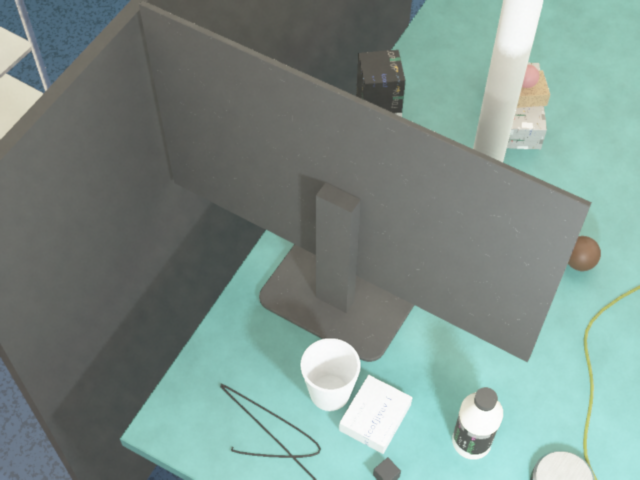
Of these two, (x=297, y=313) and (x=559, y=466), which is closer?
(x=559, y=466)

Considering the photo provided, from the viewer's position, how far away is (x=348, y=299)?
1500 millimetres

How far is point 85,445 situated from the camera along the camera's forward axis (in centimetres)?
171.3

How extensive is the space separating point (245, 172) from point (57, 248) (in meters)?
0.28

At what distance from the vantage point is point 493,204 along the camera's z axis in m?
1.17

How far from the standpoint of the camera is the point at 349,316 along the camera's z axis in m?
1.52

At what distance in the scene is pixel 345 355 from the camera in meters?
1.42

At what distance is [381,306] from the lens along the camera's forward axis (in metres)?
1.53

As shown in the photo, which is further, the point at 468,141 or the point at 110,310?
the point at 468,141

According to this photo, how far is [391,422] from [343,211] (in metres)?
0.32

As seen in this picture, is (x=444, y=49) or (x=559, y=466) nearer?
(x=559, y=466)

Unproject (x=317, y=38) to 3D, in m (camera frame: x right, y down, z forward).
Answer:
(-0.005, -0.392, 1.917)

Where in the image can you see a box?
(375, 414)

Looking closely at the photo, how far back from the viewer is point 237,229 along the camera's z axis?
1952 mm

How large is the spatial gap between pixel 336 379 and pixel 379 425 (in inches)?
4.18

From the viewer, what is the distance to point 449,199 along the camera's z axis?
1210mm

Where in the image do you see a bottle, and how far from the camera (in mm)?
(477, 423), 1318 mm

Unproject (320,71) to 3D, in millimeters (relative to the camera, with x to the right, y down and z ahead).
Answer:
(1, -344, 2010)

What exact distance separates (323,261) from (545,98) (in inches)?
20.89
